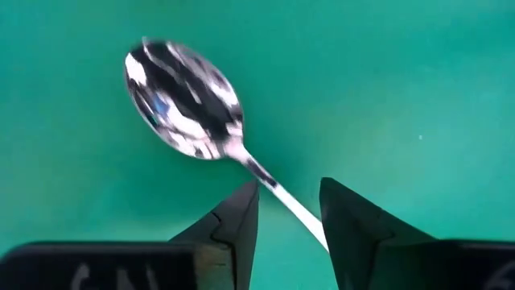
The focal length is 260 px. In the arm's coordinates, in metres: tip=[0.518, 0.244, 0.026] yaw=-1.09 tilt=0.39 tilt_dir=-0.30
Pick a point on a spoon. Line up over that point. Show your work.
Spoon: at (185, 99)
Spot straight below the gripper: (269, 179)
Offset right in the image ~ -0.039 m
Offset up in the image ~ 0.037 m
Image right, in the arm's axes = (cos(yaw), sin(yaw)) = (cos(-1.09), sin(-1.09)) = (0.462, -0.887)
Image up, in the arm's axes = (-sin(yaw), cos(yaw)) = (0.887, 0.462)
Move = offset right * image right + offset up * image up = -0.039 * (0.462, -0.887) + 0.037 * (0.887, 0.462) = (0.015, 0.052) m
Target = tip + move = (0.518, 0.244) + (0.015, 0.052) = (0.533, 0.296) m
Distance to move = sqrt(0.015**2 + 0.052**2) = 0.054 m
Lined up to begin with (within 0.02 m)? 0.054 >= 0.02, so no
